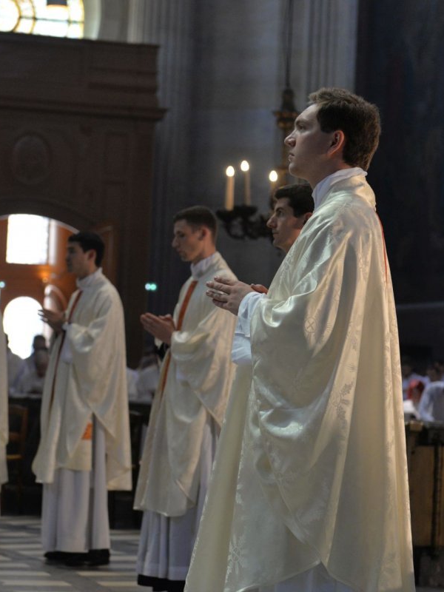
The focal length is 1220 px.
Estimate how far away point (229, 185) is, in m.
10.805
